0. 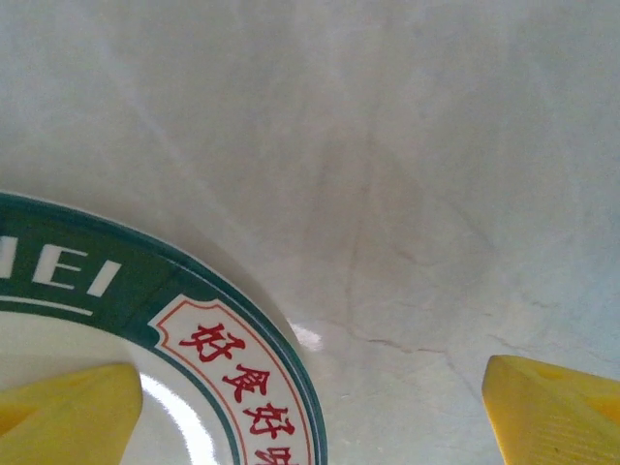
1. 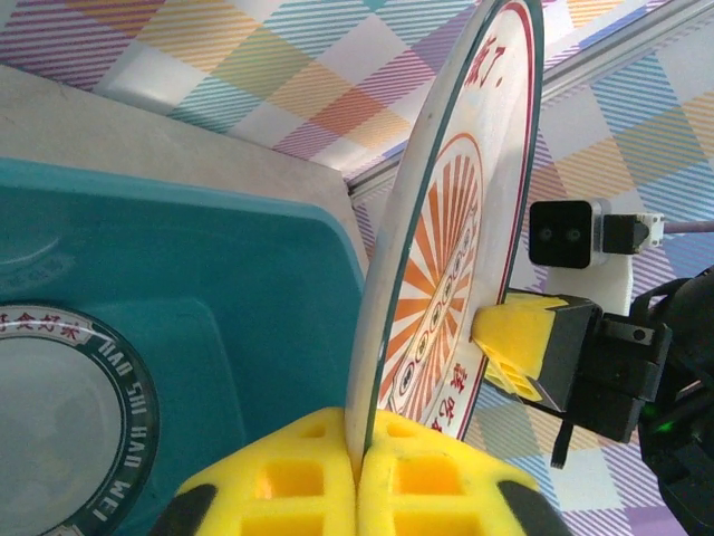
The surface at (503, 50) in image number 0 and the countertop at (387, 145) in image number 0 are 3.0cm apart.
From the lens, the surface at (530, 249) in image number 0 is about 10.4cm away.
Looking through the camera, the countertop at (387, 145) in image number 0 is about 8.1cm away.
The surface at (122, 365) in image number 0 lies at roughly 8.8cm from the camera.
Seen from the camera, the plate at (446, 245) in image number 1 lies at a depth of 14.8cm.
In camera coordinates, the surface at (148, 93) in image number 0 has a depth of 6.6cm.
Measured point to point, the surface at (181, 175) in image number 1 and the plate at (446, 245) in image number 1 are 44.2cm apart.
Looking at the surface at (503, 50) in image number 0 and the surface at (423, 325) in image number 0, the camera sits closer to the surface at (503, 50) in image number 0.
